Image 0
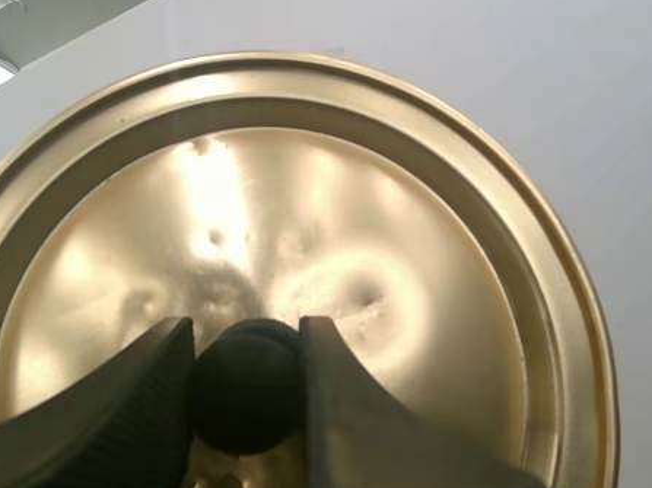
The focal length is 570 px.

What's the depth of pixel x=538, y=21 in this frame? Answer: 0.327 metres.
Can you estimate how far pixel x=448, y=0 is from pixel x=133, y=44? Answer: 0.182 metres.
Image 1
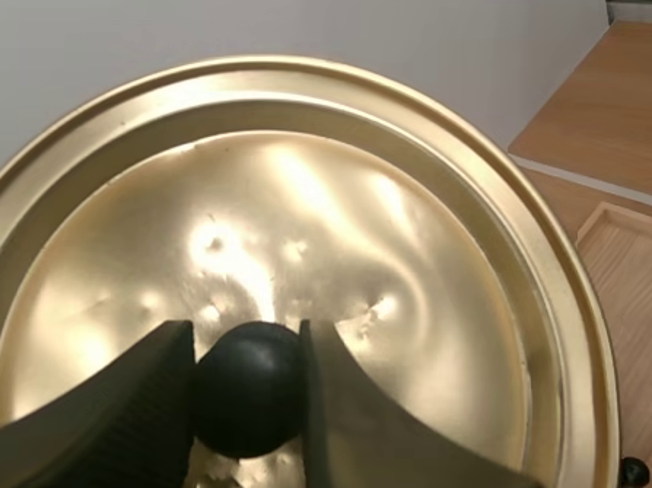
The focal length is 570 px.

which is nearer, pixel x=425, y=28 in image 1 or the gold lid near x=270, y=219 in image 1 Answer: The gold lid near x=270, y=219 in image 1.
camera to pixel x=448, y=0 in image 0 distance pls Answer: 0.322 metres.
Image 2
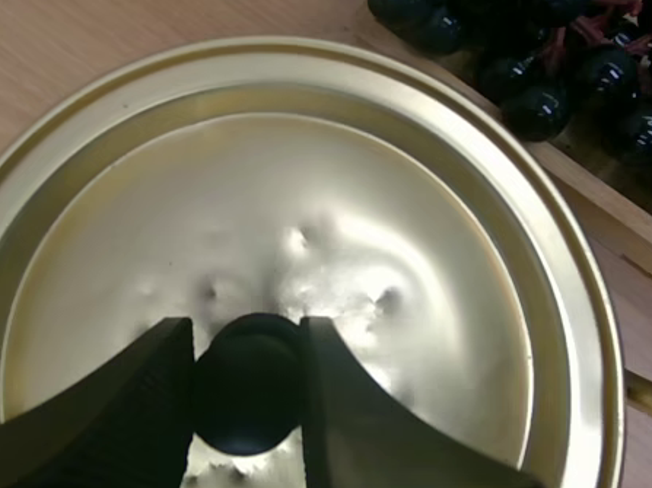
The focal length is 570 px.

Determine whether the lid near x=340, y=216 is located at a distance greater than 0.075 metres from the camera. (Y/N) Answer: Y.
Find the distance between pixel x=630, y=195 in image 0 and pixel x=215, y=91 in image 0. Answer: 0.260 metres.
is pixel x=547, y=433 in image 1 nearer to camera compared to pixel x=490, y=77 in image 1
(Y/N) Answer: Y.
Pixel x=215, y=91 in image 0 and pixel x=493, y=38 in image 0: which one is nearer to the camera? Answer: Pixel x=215, y=91 in image 0.
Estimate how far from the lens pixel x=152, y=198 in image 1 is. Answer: 0.150 metres.
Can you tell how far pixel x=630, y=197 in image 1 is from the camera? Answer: 0.591 metres.
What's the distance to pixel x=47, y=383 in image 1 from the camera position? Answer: 0.144 metres.
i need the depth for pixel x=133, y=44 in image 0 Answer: 0.304 metres.
